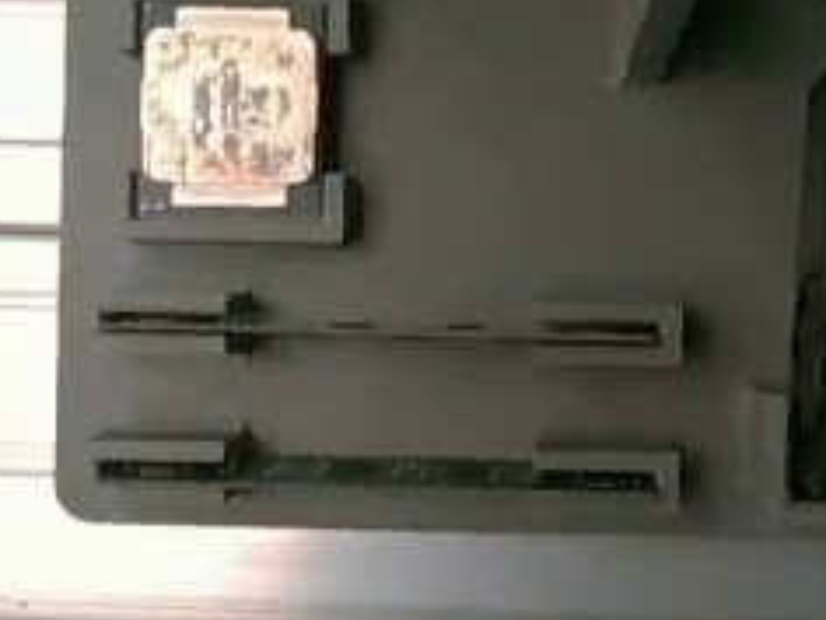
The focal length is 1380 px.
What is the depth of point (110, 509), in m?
0.359
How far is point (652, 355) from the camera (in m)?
0.336
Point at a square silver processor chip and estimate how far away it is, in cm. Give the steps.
Pixel: (225, 99)
Edges: (231, 8), (231, 204)
Apparent size = 204 - 8 = 196 px
Real size ≈ 4.9 cm
Depth = focal length · real size / apparent size = 1380 · 4.9 / 196 = 34.5 cm
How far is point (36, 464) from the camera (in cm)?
36.5
